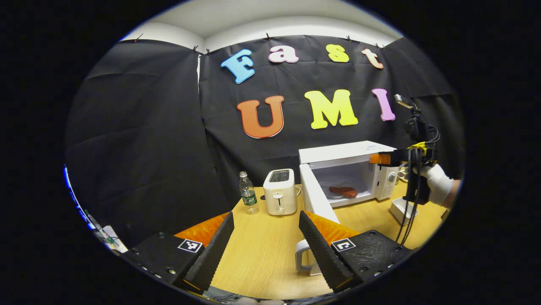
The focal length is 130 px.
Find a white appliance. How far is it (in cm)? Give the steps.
Pixel: (279, 184)
Opposite edges: (264, 193), (294, 190)
Apparent span = √((294 - 264)² + (193 - 190)²) = 30 px
Real span ≈ 11.2 cm
Depth = focal length · real span / apparent span = 130 · 11.2 / 30 = 48.5 cm
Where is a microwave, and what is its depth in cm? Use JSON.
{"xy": [346, 174], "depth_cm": 59.8}
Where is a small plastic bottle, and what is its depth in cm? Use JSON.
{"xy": [245, 184], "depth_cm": 50.0}
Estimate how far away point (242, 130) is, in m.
0.828
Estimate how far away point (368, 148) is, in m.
0.438
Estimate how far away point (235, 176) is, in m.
0.880
